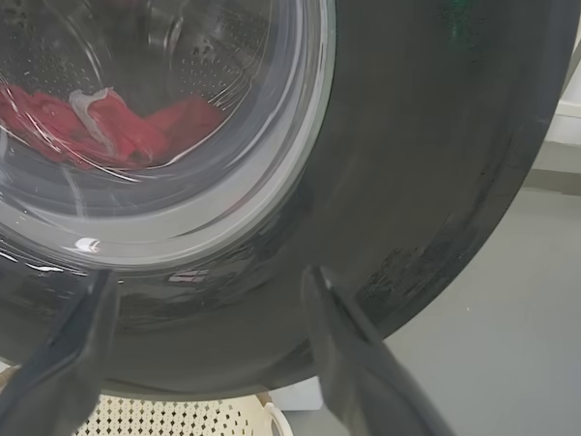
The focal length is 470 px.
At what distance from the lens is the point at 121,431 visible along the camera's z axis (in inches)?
21.14

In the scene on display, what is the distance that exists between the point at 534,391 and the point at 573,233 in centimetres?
66.9

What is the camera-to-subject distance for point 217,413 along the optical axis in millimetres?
536

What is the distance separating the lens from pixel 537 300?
1.068 metres

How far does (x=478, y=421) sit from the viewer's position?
0.750 m

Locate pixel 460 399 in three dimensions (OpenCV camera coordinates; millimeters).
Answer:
(263, 287, 779)

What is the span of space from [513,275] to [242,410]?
0.820m

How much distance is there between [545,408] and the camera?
809mm

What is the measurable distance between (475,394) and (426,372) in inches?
3.03

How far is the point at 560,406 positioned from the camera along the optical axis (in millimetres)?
821

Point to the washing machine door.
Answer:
(441,110)

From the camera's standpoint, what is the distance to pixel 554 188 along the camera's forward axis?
1.541 metres

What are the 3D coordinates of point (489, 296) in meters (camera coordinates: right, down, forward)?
(0.403, 0.164, 1.041)

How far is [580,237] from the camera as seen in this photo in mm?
1351
